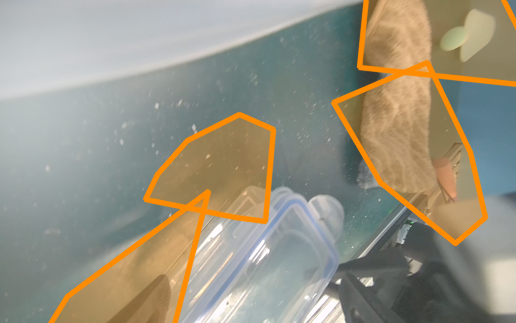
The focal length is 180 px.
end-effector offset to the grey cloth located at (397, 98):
Right by 0.147m, up by 0.071m, forward by 0.139m.
